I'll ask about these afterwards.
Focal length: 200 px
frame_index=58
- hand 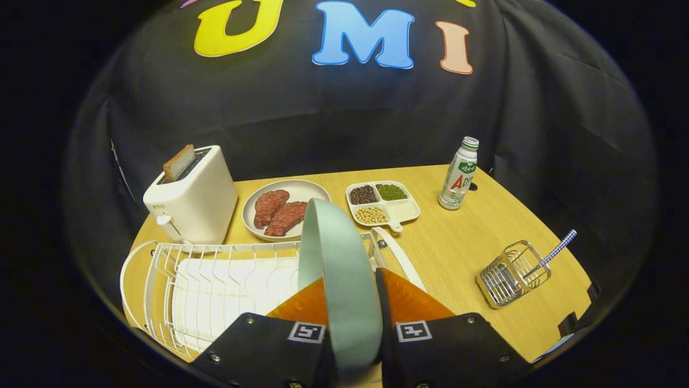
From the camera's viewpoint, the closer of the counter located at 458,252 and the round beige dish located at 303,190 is the counter.
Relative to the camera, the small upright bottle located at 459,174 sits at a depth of 40.8 cm.
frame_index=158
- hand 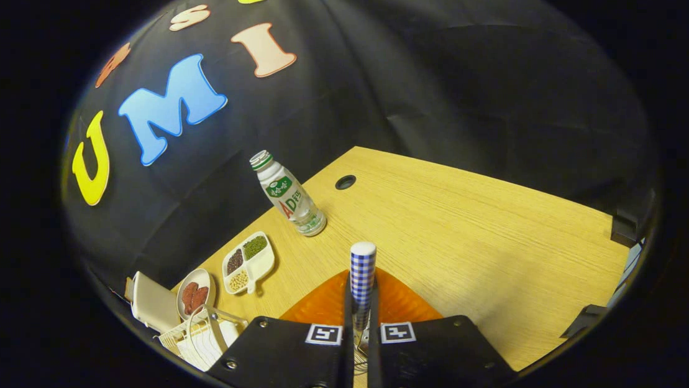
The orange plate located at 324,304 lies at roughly 9.1 cm from the camera.
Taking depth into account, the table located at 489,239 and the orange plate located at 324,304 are 26.4 cm apart.
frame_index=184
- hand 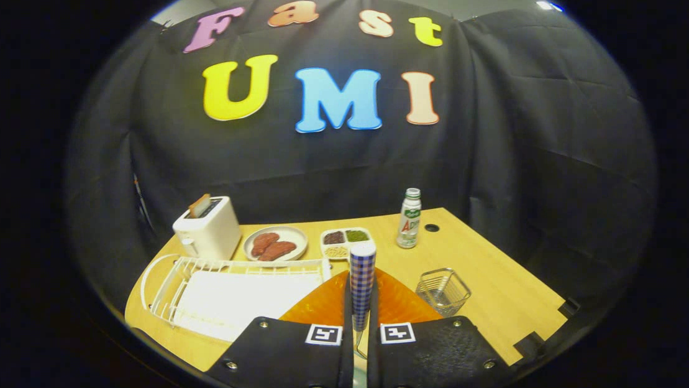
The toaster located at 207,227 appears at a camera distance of 42.6 cm.
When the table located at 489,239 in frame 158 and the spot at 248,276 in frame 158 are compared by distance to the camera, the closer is the table located at 489,239 in frame 158.
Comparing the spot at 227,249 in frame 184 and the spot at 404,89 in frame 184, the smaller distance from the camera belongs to the spot at 227,249 in frame 184.
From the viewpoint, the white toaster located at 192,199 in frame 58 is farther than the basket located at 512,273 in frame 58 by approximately 7.4 cm.
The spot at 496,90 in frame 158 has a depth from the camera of 42.3 cm.
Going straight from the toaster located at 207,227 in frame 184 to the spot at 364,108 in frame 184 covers 76.6 cm.
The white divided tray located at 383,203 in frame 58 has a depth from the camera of 47.2 cm.
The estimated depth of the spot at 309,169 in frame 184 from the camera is 82.7 cm.
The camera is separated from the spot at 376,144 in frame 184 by 86.5 cm.
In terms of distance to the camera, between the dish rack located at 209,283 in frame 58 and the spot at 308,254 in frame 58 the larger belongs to the dish rack located at 209,283 in frame 58.
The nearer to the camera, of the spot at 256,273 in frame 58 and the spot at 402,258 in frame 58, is the spot at 402,258 in frame 58.
